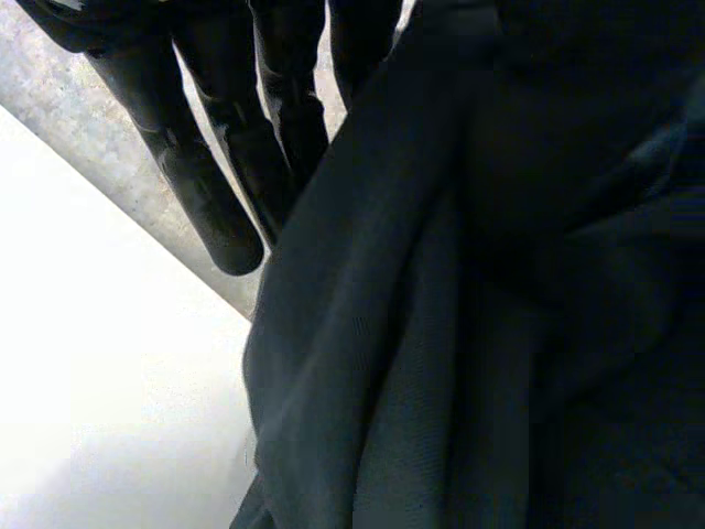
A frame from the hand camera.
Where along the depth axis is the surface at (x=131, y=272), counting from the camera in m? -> 0.389 m or so.
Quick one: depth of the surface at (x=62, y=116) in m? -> It's roughly 0.420 m from the lens.
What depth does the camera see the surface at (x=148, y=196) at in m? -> About 0.432 m from the camera.
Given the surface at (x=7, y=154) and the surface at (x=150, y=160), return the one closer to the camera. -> The closer one is the surface at (x=7, y=154).
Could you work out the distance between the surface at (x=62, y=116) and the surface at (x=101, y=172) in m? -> The distance is about 0.065 m.
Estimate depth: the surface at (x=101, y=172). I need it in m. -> Approximately 0.427 m.
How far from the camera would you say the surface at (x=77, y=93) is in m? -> 0.420 m.
